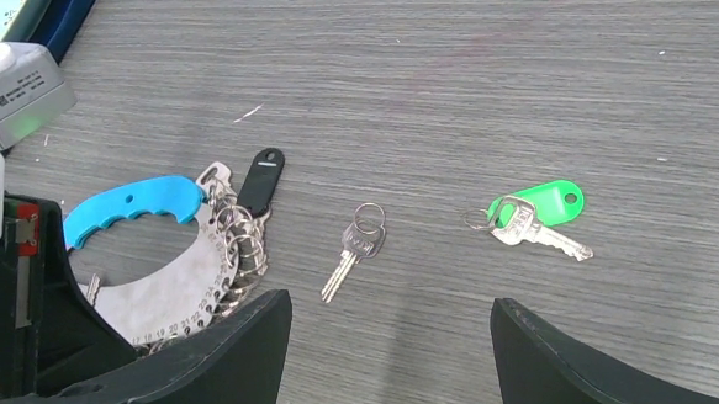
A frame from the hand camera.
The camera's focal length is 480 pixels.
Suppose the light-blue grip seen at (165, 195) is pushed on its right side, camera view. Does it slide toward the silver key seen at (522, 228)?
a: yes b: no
b
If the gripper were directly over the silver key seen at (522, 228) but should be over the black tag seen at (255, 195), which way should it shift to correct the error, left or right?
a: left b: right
a
